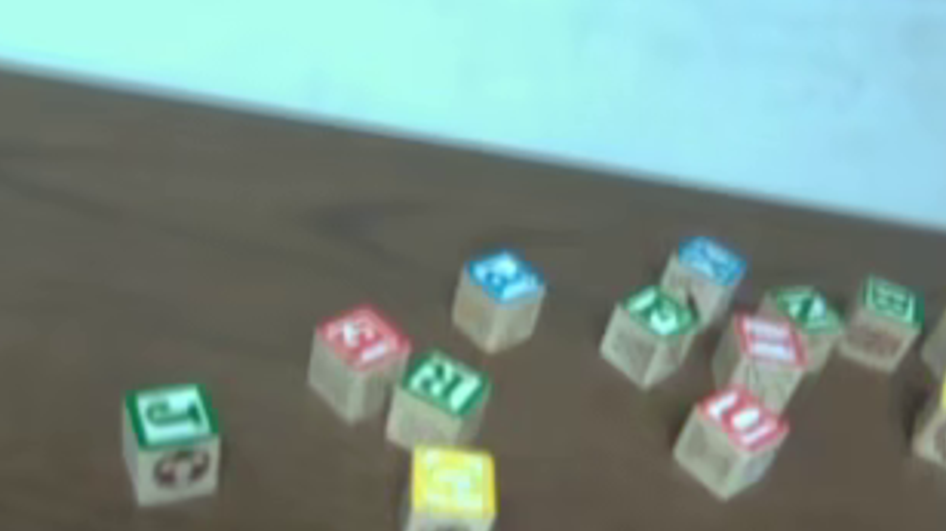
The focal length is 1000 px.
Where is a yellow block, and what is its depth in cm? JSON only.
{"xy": [449, 468], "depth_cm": 36.5}
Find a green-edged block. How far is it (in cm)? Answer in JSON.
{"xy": [170, 409], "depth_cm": 36.6}
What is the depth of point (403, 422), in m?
0.40
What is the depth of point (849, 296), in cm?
54.6
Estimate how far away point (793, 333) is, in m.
0.46
